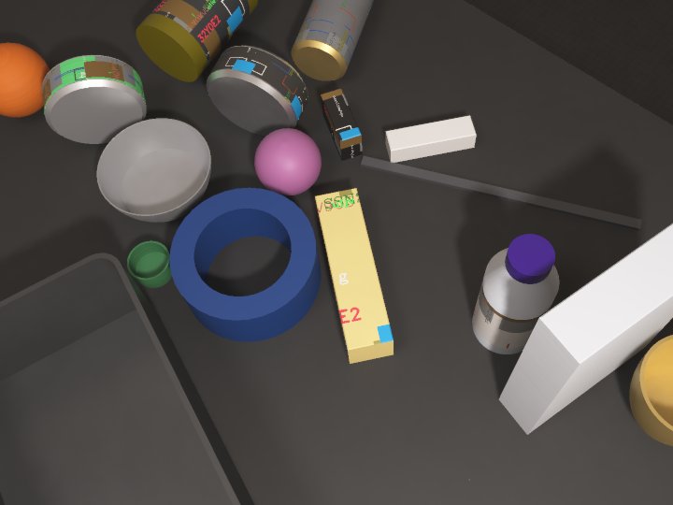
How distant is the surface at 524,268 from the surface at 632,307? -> 80 millimetres
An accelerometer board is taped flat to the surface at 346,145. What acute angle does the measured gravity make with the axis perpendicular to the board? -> 90°
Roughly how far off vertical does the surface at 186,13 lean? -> 70°
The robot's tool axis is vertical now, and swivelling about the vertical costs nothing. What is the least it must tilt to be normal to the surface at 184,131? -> 75°
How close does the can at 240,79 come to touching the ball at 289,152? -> 5 millimetres
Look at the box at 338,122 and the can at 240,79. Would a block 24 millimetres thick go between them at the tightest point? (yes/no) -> No
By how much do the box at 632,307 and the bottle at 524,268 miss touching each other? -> 19 millimetres
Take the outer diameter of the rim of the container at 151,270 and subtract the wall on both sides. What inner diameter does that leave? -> 32 millimetres
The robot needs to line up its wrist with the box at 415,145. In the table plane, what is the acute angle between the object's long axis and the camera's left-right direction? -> 10°
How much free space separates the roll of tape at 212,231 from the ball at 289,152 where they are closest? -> 12 millimetres
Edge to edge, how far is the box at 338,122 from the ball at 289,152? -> 19 millimetres
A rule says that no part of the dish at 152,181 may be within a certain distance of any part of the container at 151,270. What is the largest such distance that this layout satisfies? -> 18 millimetres
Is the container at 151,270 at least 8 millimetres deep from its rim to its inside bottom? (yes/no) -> Yes
